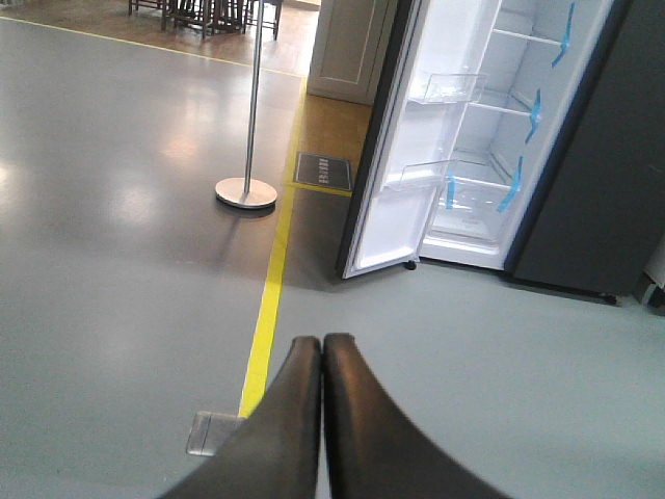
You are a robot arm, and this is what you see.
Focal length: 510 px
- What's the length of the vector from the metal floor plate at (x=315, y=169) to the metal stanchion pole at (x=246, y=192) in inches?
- 23.4 inches
